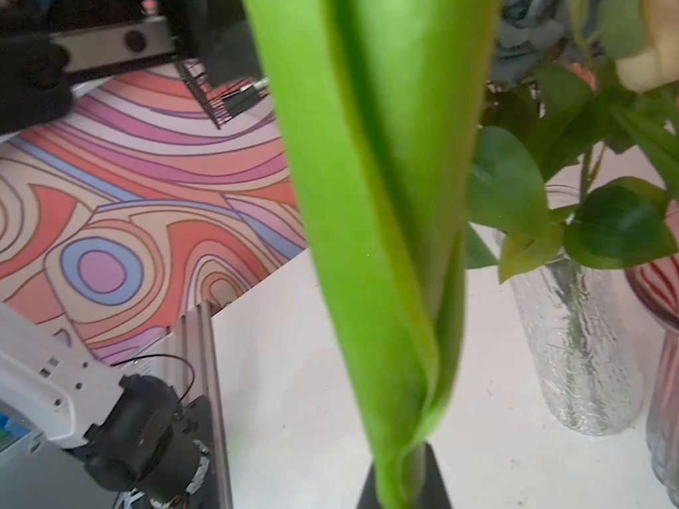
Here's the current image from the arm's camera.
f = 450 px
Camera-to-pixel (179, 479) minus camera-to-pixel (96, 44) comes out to four hundred five millimetres.
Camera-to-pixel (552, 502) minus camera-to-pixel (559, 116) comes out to one hundred seventeen millimetres.
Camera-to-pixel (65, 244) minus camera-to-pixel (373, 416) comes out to six hundred fifty-one millimetres.
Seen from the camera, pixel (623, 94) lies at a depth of two hundred five millimetres.
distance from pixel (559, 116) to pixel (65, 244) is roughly seven hundred twenty millimetres
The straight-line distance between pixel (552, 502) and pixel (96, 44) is four hundred four millimetres.
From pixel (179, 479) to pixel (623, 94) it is five hundred forty-six millimetres.
